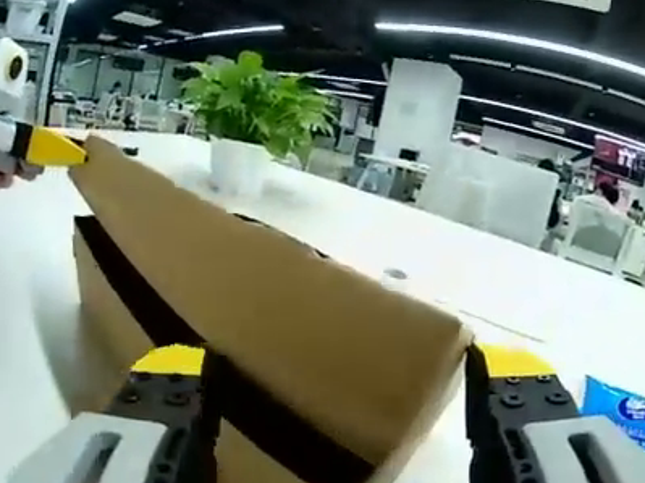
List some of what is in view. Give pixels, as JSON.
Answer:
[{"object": "brown cardboard shoe box", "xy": [134, 301]}]

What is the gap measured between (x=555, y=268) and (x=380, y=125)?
4964 mm

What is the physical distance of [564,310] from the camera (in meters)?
0.48

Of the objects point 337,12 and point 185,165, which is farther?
point 337,12

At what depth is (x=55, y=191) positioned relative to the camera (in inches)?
19.69

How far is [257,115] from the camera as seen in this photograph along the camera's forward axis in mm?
687

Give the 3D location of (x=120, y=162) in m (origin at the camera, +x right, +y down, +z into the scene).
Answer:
(-0.114, -0.040, 0.163)

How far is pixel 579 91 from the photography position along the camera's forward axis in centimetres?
378.0

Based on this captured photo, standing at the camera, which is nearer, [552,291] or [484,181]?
[552,291]

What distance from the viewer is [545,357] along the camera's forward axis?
33.8cm

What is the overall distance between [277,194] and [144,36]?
562.3cm

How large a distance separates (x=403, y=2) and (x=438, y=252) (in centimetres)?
352.7

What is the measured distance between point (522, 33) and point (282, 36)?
12.279ft

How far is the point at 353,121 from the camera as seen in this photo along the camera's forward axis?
5361 mm

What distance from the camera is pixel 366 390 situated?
80 millimetres

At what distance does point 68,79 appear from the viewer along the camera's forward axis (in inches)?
165.87

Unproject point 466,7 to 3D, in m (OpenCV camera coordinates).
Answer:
(1.482, -2.341, 2.633)
